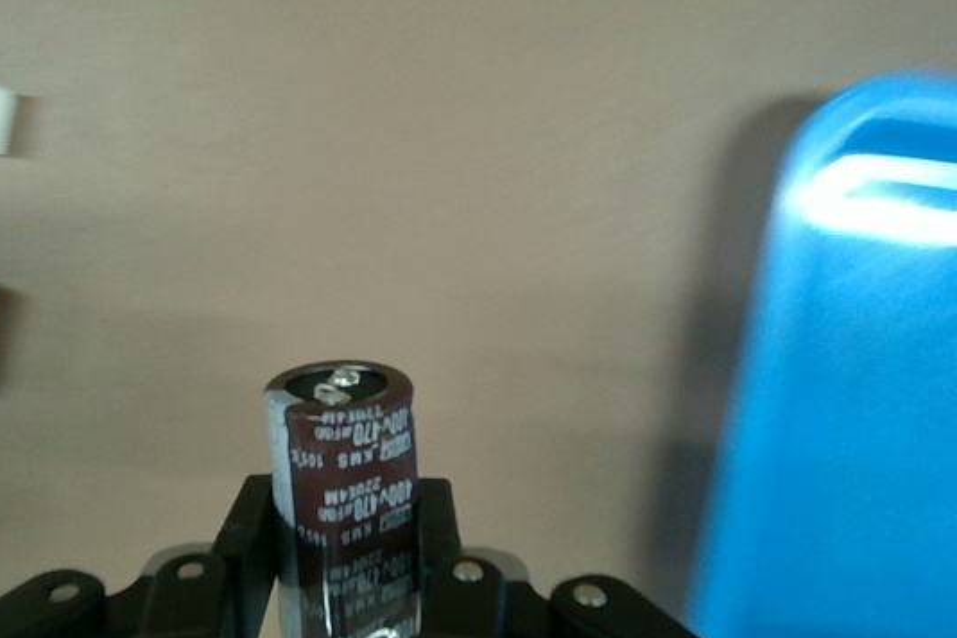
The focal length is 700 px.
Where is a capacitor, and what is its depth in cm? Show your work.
Location: (341, 432)
Endpoints: (282, 526), (413, 518)
Size in pixels = sqrt((413 - 282)^2 + (526 - 518)^2) = 131 px
Physical size ≈ 2.6 cm
Depth = focal length * physical size / size in pixels = 700 * 2.6 / 131 = 13.9 cm
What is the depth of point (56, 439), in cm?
28.9
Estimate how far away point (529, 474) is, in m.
0.284
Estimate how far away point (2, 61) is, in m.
0.275
